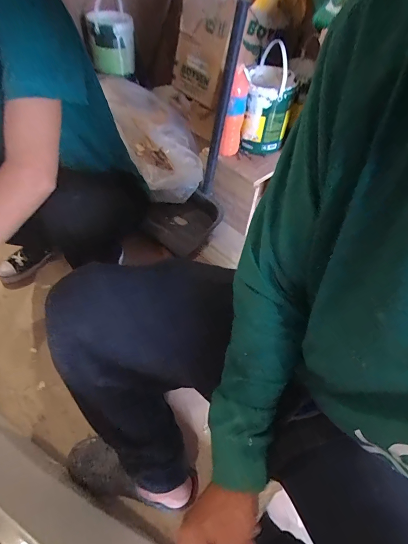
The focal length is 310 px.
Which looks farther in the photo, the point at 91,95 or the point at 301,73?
the point at 301,73

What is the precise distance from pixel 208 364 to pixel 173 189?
652 mm

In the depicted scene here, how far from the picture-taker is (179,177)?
99.0 centimetres

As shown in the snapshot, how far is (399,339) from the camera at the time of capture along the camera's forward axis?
23.9 cm

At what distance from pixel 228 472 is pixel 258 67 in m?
1.078

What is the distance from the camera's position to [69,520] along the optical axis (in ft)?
1.748

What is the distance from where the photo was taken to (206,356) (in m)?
0.479

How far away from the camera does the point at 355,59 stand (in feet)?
0.650

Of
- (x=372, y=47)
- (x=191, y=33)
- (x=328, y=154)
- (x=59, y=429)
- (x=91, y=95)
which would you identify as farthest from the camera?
(x=191, y=33)

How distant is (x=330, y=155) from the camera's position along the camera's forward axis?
0.766 feet

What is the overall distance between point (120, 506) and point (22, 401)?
1.072ft

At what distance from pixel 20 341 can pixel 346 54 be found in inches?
35.72

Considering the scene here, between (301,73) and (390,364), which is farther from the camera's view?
(301,73)

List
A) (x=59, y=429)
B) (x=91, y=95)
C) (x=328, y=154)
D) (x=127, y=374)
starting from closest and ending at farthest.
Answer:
(x=328, y=154) → (x=127, y=374) → (x=91, y=95) → (x=59, y=429)

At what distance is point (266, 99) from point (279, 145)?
0.162 metres

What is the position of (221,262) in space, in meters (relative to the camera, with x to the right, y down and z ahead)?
(0.058, -0.032, 1.025)

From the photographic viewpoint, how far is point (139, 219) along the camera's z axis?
37.05 inches

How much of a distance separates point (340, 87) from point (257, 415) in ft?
1.051

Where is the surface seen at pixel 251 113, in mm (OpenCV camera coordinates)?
(145, -490, 944)

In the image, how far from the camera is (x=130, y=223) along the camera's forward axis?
91.3 centimetres

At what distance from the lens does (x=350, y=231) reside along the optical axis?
236 mm

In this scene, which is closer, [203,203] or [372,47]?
[372,47]

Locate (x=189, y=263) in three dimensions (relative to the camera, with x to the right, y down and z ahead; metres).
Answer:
(-0.023, -0.013, 0.488)
